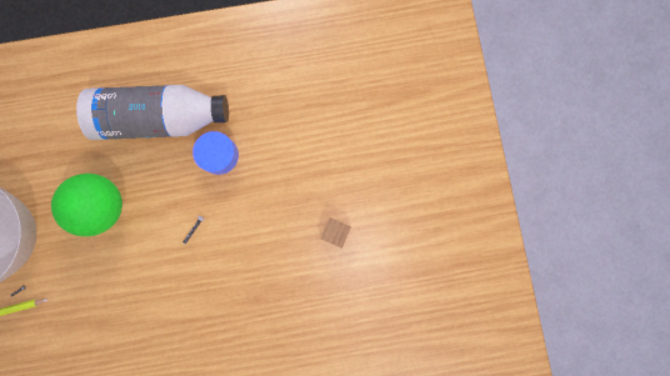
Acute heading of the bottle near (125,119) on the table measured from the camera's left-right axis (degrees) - 2°
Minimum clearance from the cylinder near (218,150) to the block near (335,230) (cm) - 12 centimeters
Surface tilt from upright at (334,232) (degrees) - 90°
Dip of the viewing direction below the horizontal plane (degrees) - 84°
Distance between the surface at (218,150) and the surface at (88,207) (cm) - 14 centimeters
